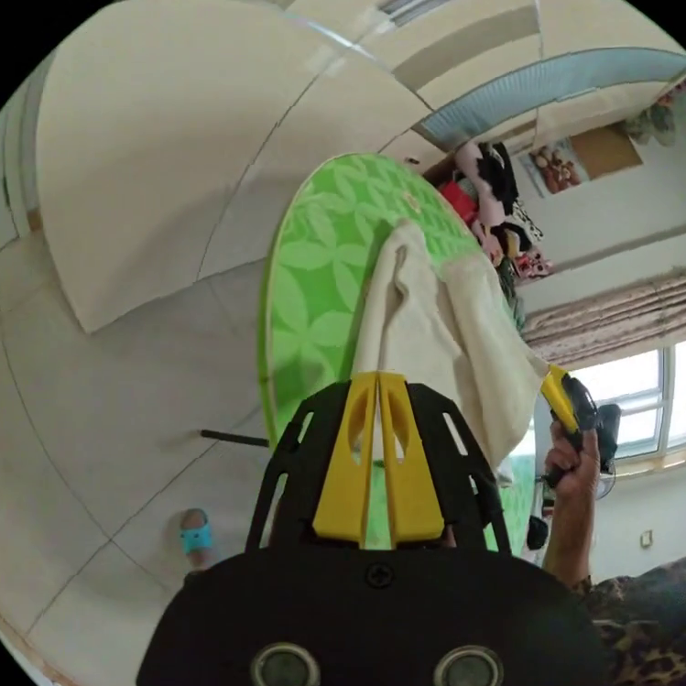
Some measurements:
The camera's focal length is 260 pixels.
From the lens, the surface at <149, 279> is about 659 mm away.
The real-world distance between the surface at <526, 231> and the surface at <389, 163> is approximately 1437 mm.
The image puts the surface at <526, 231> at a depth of 1344 mm.
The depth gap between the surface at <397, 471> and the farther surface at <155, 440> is 638 mm.
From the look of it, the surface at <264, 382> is 179 mm from the camera.
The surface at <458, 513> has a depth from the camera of 55 mm.
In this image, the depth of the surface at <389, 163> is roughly 474 mm.
